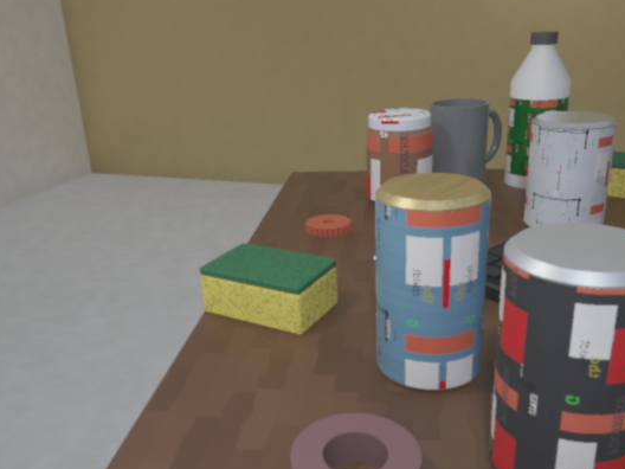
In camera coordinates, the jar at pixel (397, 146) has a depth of 68.4 centimetres.
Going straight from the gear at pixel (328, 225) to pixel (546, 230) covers 37.1 centimetres.
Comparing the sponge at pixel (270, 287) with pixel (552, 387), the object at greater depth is the sponge at pixel (270, 287).
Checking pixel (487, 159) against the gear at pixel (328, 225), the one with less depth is the gear at pixel (328, 225).
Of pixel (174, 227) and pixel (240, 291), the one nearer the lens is pixel (240, 291).
